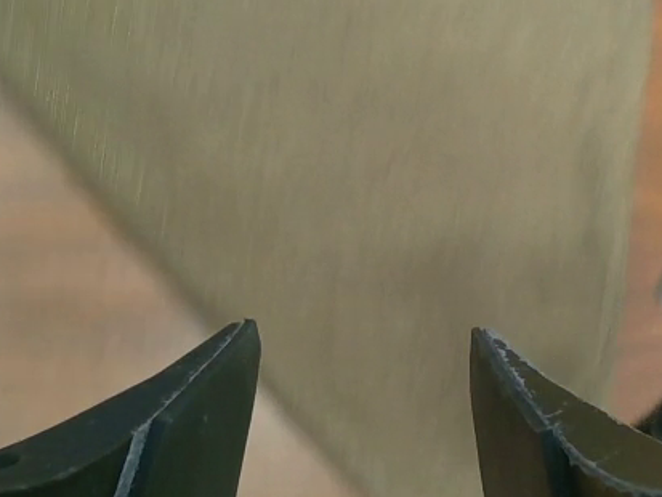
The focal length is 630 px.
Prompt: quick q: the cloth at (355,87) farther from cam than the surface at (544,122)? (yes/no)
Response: no

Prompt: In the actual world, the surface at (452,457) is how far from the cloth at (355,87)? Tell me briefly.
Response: Around 20.3 centimeters.

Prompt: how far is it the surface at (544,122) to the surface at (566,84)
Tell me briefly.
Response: Around 2.9 centimeters.

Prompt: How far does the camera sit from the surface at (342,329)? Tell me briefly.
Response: Close to 30.4 centimeters.

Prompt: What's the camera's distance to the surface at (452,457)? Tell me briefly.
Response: That's 33.9 centimeters.

